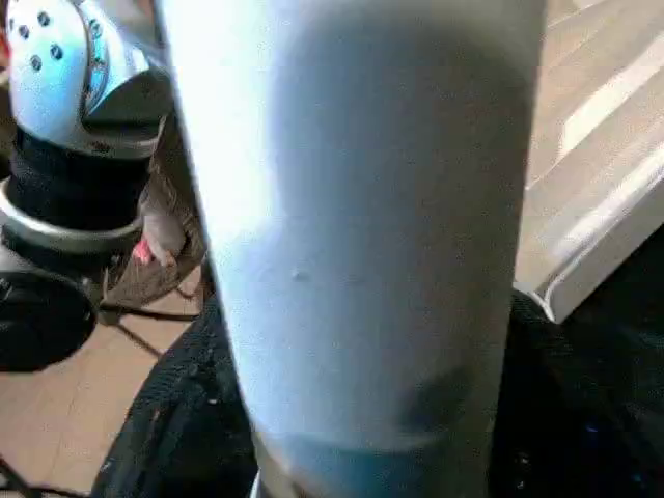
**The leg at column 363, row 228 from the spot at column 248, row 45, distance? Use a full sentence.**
The leg at column 363, row 228 and the spot at column 248, row 45 sit about 2.3 cm from each other.

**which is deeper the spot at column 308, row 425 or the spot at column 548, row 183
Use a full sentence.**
Between the spot at column 308, row 425 and the spot at column 548, row 183, the more distant from the lens is the spot at column 548, row 183.

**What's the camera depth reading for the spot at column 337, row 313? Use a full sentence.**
Along the camera's viewing axis, the spot at column 337, row 313 is 5.2 cm out.

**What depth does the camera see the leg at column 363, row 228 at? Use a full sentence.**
The estimated depth of the leg at column 363, row 228 from the camera is 4.7 cm.

